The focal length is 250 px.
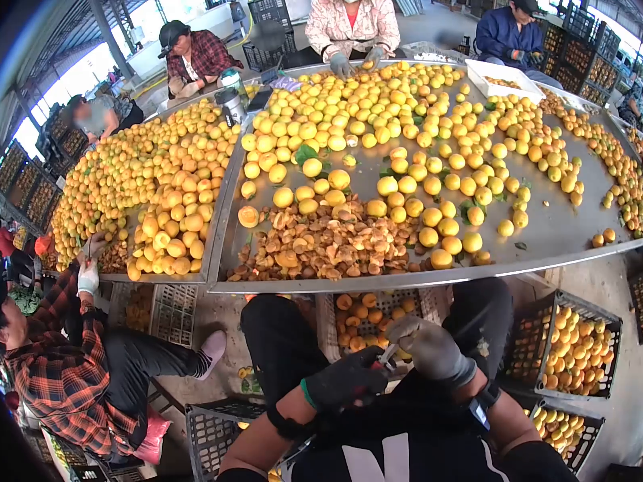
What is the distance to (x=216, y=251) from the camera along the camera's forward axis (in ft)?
1.85

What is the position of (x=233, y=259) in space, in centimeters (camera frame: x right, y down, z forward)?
(-22.4, 4.7, 60.3)

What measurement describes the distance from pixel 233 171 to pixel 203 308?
0.62m

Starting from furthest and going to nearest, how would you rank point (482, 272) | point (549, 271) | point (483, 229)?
point (549, 271) > point (483, 229) > point (482, 272)

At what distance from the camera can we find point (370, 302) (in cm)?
85.9

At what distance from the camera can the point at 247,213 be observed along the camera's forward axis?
598 millimetres

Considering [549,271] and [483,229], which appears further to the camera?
[549,271]

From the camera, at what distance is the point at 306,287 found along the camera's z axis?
0.49 m

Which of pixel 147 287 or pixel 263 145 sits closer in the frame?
pixel 263 145

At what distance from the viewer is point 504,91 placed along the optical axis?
0.70 metres

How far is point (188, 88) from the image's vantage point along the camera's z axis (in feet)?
3.17

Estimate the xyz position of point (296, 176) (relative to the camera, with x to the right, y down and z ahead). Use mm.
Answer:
(-73, -185, 695)

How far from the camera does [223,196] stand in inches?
25.22

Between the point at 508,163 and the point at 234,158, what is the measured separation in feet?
2.91

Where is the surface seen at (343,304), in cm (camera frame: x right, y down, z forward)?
(7.6, 22.4, 85.5)

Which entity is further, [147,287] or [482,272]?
[147,287]

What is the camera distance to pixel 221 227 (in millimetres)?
593

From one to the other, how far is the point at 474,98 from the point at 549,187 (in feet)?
1.71

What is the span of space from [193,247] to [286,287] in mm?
273

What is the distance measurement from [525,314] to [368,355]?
31.07 inches

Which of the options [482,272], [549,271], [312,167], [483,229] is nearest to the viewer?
[482,272]

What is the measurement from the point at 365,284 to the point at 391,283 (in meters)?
0.05

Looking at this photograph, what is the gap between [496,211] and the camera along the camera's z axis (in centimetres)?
53.8
